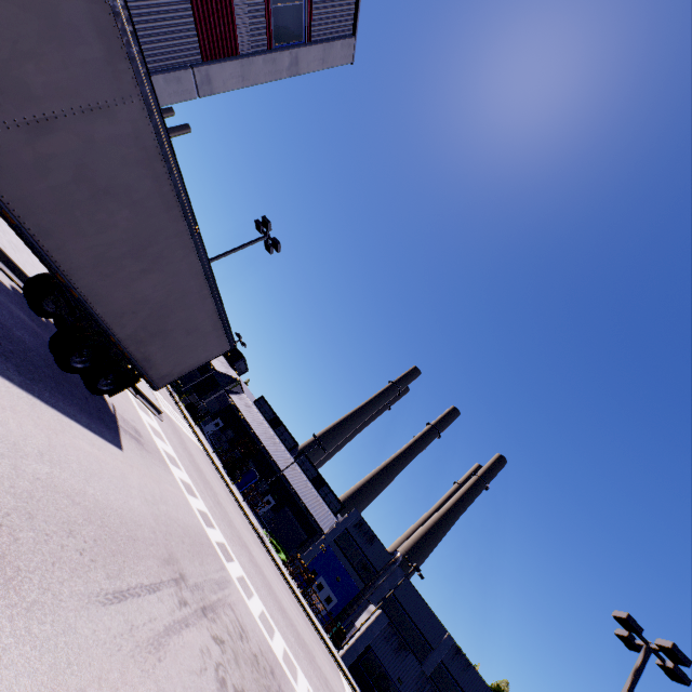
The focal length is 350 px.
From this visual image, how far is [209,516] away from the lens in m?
14.3

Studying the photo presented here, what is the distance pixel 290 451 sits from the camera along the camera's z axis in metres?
56.0

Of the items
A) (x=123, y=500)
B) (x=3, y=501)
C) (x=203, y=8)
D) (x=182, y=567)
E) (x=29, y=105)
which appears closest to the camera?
(x=3, y=501)

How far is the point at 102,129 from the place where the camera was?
543 cm

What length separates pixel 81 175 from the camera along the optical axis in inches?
223

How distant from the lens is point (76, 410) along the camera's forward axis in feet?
24.0

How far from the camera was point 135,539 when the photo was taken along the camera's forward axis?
6.16 m

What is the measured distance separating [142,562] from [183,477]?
9131 millimetres

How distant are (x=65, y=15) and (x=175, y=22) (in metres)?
9.25

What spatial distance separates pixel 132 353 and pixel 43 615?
6.89 meters

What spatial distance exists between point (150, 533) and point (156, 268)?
18.4 feet

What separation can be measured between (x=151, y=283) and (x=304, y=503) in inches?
1653

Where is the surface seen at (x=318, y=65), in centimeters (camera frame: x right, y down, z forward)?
(-118, -1206, 1487)

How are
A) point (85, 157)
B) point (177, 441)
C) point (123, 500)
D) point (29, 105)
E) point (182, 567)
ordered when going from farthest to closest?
point (177, 441), point (182, 567), point (123, 500), point (85, 157), point (29, 105)

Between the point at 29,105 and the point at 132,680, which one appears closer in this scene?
the point at 132,680

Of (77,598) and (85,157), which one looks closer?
(77,598)

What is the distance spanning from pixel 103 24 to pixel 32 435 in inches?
228

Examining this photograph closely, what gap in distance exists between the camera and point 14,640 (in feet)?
9.16

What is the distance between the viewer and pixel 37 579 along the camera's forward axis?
342 cm

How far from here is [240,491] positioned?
44.9 metres

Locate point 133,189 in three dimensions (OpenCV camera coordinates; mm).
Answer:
(-3888, -2859, 6332)

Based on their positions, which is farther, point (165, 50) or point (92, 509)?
point (165, 50)

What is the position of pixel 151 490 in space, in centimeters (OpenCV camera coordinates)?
(-500, 372, 892)
